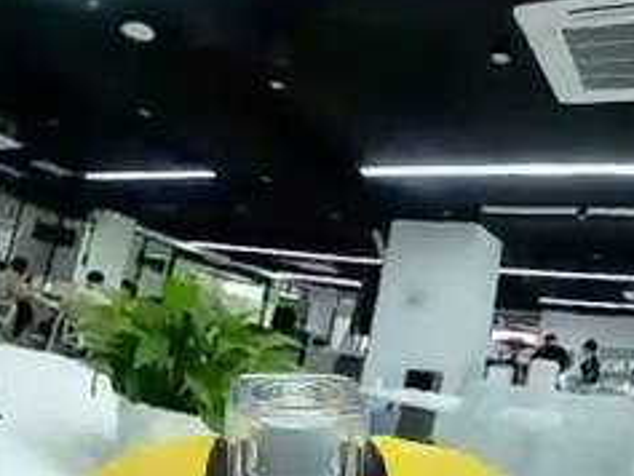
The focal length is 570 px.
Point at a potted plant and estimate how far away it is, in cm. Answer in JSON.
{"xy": [172, 351], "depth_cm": 80.0}
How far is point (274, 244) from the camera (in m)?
5.207
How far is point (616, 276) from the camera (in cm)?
449.7
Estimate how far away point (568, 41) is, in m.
2.307
